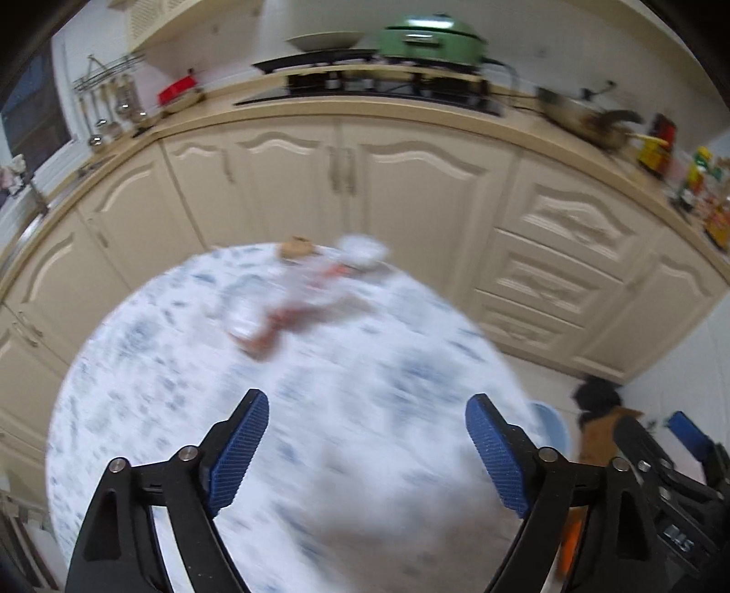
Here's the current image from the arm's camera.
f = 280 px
Q: Tell me if pixel column 466, row 182 is nearer to the camera than 31 inches. Write 1 for yes and 0 for no.
A: 1
Q: please estimate depth for pixel column 194, row 132
Tell me briefly.
A: Somewhere near 26.4 inches.
Q: Along the viewing direction, how far away is pixel column 362, row 234? Tell me briefly.
A: Maybe 32.2 inches.
Q: Camera distance of pixel column 274, row 203? Tell me briefly.
A: Around 33.2 inches.
Q: From the camera, how far is pixel column 527, row 374? Tell me briefly.
A: 38.2 inches, roughly.
